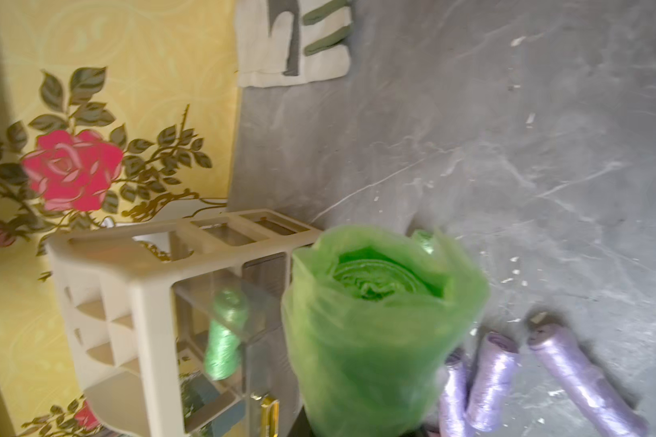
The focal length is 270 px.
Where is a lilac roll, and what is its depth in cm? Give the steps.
Location: (597, 399)
Endpoints: (573, 401), (603, 375)
Apparent span = √((603 - 573)² + (401 - 375)²) = 40 px
Real span ≈ 3.4 cm
Distance from the camera = focal length · real span / apparent span = 270 · 3.4 / 40 = 22.9 cm
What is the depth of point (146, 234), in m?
0.348
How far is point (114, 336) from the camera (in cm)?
27.5
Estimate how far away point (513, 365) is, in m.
0.280
